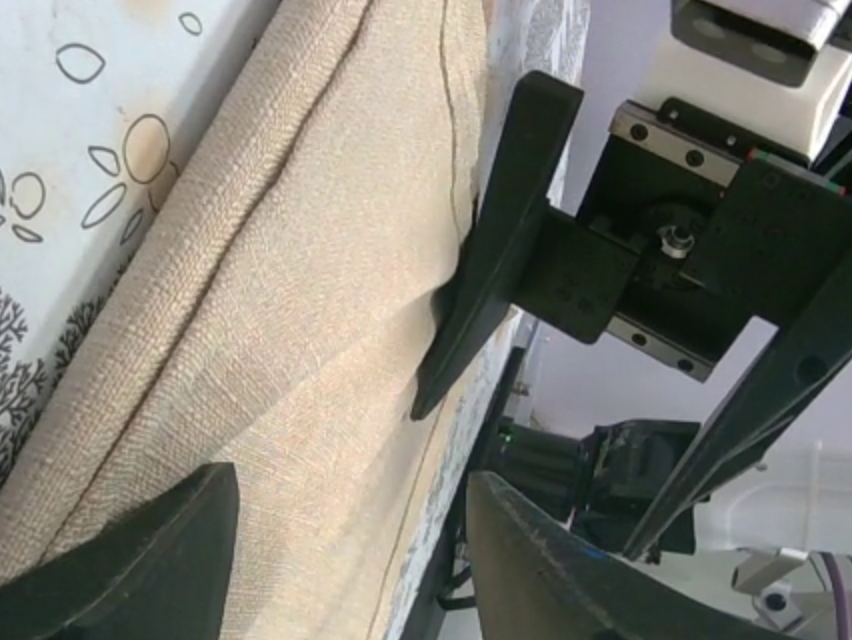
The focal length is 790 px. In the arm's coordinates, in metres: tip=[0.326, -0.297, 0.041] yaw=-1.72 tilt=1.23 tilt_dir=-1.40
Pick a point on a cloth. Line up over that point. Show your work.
Cloth: at (263, 333)
Going straight down, the gripper lands at: (238, 457)
Offset right in the image ≈ 0.009 m
Offset up in the image ≈ 0.024 m
Image right, in the arm's axes = (cos(yaw), sin(yaw)) = (cos(-1.72), sin(-1.72)) = (-0.149, -0.989)
Image up, in the arm's axes = (-sin(yaw), cos(yaw)) = (0.989, -0.149)
Move = offset right × image right + offset up × image up = 0.009 × (-0.149, -0.989) + 0.024 × (0.989, -0.149) = (0.022, -0.012) m
New position = tip + move = (0.326, -0.297) + (0.022, -0.012) = (0.348, -0.309) m
Length of the move = √(0.022² + (-0.012)²) = 0.025 m
Already lined up (within 0.02 m)? 0.025 ≥ 0.02, so no
